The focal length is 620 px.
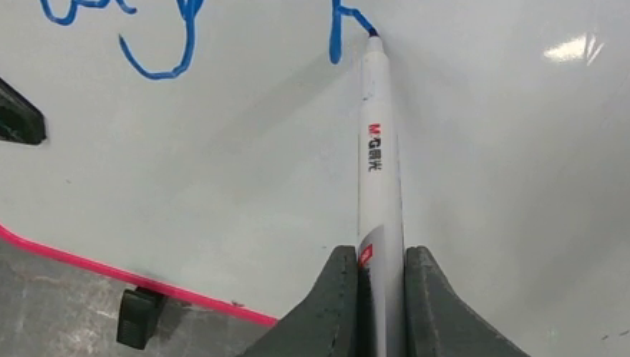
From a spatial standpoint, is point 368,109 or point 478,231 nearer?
point 368,109

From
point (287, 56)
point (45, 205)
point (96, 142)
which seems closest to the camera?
point (287, 56)

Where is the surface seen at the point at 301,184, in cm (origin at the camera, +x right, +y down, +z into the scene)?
(-0.4, 0.2, 22.9)

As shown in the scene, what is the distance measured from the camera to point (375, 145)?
0.501 feet

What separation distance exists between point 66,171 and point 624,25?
0.209 metres

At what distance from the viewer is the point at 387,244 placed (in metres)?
0.129

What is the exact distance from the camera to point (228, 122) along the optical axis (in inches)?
8.68

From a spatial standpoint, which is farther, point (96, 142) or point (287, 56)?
point (96, 142)

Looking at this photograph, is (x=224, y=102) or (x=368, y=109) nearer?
(x=368, y=109)

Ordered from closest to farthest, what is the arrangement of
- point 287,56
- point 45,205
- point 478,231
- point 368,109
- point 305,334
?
1. point 305,334
2. point 368,109
3. point 287,56
4. point 478,231
5. point 45,205

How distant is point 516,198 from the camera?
0.206 meters

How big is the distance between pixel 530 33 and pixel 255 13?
8.2 cm

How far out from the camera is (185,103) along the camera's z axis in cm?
22.1

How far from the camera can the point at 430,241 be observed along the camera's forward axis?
229mm

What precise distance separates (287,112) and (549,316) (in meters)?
0.130

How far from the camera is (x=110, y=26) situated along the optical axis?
0.210 meters

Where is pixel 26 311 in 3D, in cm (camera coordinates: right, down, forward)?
(-13.4, 6.3, 30.7)

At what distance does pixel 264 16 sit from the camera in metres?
0.192

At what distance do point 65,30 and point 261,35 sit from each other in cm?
6.8

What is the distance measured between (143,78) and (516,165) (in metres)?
0.129

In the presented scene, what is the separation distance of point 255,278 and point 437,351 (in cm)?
19.2

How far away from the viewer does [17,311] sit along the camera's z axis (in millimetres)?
307

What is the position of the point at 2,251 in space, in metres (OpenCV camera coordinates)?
(-0.147, 0.035, 0.312)
